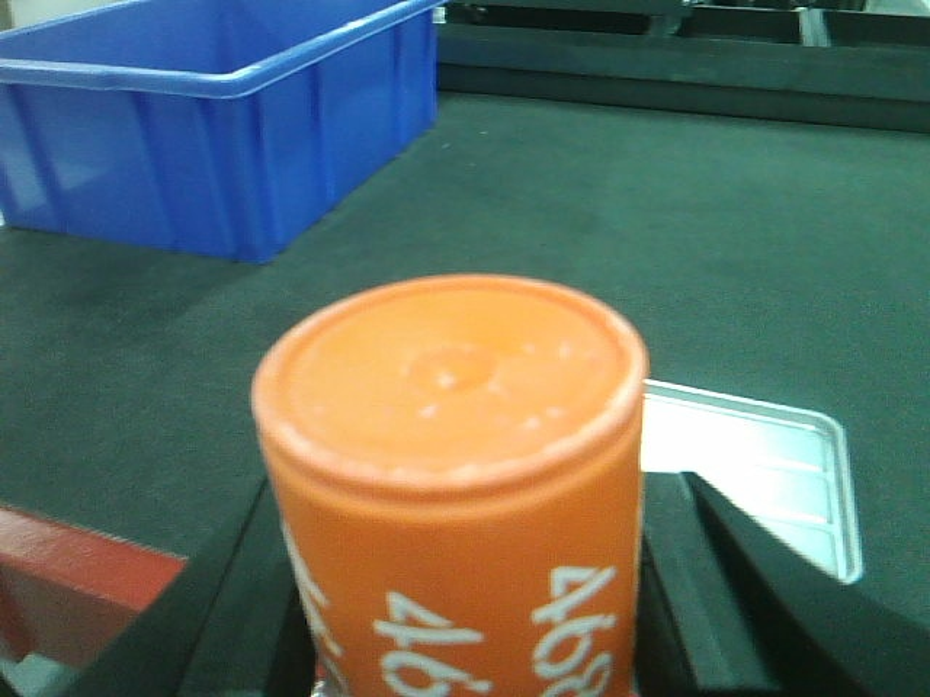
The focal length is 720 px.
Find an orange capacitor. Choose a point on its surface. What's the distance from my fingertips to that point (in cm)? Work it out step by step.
Where the fingertips would meet: pixel (465, 503), depth ~ 12.0 cm
Orange capacitor: pixel (451, 478), depth ~ 6.7 cm
Ahead = object depth - fingertip depth = 6.7 - 12.0 = -5.3 cm
Right of the fingertips ~ -0.1 cm
Down from the fingertips ~ -1.6 cm
Total distance = sqrt(ahead**2 + right**2 + down**2) = sqrt((-5.3)**2 + (-0.1)**2 + (-1.6)**2) = 5.5 cm
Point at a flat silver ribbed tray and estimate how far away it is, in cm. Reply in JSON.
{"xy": [769, 466], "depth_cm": 44.0}
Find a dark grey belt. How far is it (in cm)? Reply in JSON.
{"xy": [653, 218], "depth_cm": 74.3}
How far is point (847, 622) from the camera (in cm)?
7.0
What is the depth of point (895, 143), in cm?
90.0
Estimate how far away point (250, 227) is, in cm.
64.1
